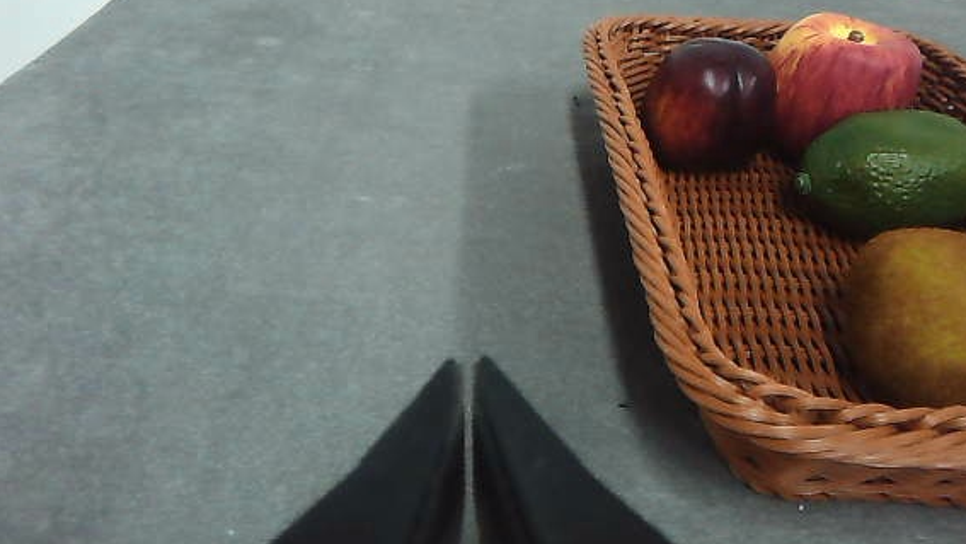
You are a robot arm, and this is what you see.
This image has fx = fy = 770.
(1) What left-right shift would put the TCP in line with the green fruit at (895, 169)? Round it. Spell it out.
Solution: Seventeen centimetres to the right.
(2) What left-right shift would put the TCP in line with the wicker basket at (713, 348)? Round it. Spell it out.
Solution: Seven centimetres to the right.
(3) What left-right shift would put the TCP in line with the red fruit at (842, 67)? Round it. Spell it out.
Solution: Seventeen centimetres to the right.
(4) Forward gap along the gripper's axis between gripper tips and the red fruit at (842, 67)? Round it. Spell it out.
Solution: Twenty-five centimetres.
